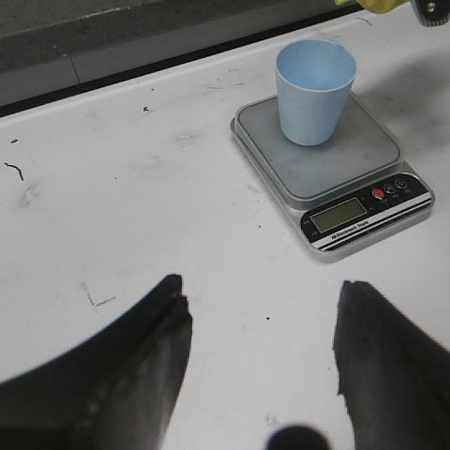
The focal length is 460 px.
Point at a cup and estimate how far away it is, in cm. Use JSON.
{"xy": [315, 70], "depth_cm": 45.8}
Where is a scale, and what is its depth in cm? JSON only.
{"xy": [349, 191], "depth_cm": 46.1}
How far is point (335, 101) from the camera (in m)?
0.42
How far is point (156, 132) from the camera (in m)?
0.53
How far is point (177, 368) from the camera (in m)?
0.11
